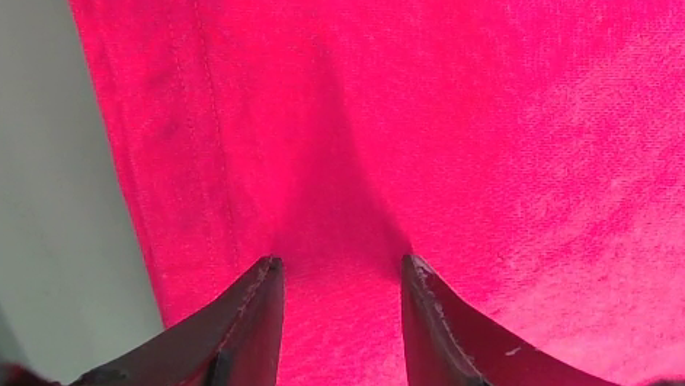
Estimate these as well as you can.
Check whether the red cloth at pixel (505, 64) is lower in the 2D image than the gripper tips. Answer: No
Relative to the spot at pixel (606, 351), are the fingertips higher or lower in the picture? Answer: Higher
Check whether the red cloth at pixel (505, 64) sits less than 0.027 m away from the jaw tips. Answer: No
